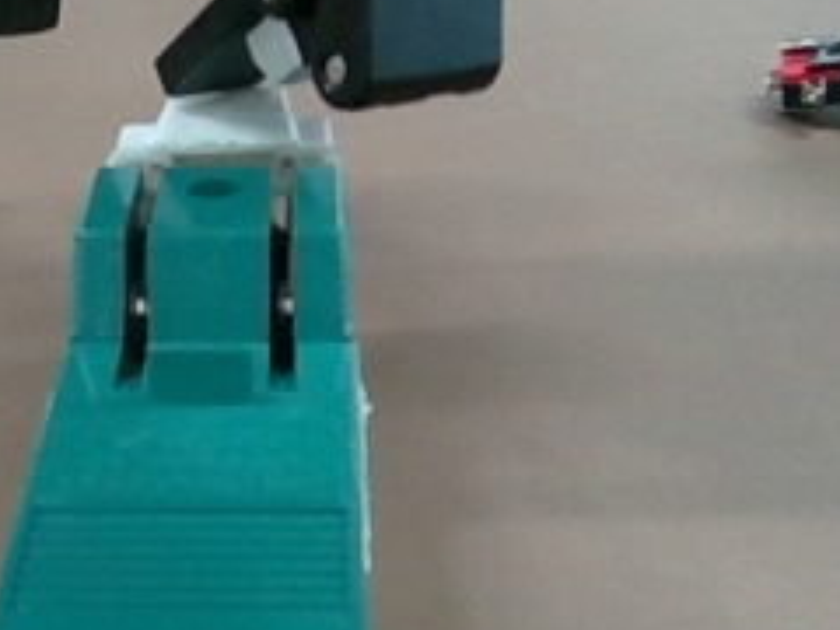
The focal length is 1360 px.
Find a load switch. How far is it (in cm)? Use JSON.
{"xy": [176, 547], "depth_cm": 16.1}
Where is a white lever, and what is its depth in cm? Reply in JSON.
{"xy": [222, 131], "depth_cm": 23.7}
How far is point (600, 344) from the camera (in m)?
0.265
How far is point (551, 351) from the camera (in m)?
0.263
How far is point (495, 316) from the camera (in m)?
0.277
